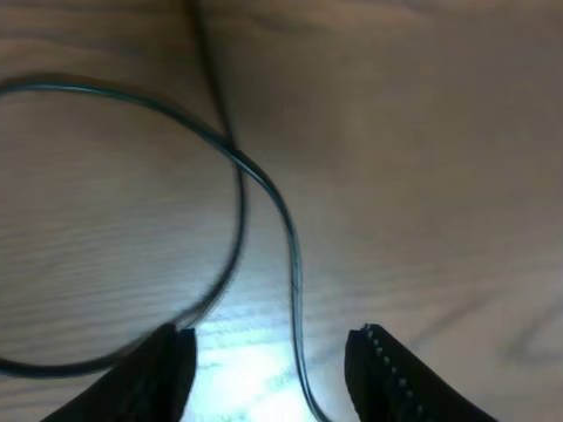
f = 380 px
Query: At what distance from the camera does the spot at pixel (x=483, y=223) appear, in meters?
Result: 0.245
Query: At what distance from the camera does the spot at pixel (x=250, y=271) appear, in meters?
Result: 0.217
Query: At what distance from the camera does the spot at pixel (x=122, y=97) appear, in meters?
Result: 0.195
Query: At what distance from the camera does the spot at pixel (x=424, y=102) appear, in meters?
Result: 0.229
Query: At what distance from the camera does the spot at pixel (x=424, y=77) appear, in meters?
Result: 0.227
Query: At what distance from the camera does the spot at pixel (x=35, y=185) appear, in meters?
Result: 0.191
